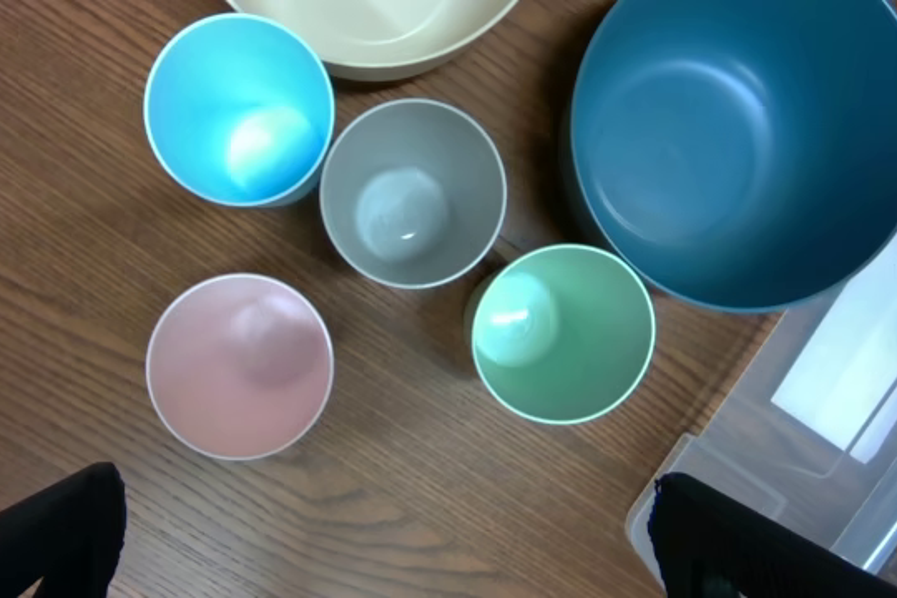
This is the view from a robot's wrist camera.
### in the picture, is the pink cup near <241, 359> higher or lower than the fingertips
Higher

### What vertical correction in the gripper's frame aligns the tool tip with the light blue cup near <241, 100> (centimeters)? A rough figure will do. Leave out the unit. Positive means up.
4

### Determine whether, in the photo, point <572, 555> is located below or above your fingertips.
Below

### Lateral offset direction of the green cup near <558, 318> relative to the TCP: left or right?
right

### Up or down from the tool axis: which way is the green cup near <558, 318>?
down

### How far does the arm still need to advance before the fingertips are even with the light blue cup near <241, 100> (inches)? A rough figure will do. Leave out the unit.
9

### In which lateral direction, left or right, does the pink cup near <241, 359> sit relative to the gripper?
left

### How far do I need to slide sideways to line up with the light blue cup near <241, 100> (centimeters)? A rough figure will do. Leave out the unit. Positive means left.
8

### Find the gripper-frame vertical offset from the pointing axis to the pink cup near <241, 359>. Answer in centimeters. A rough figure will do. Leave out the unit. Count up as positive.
-9

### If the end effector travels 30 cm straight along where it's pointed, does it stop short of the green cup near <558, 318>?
No

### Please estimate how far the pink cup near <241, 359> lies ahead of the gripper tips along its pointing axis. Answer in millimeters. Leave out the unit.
180

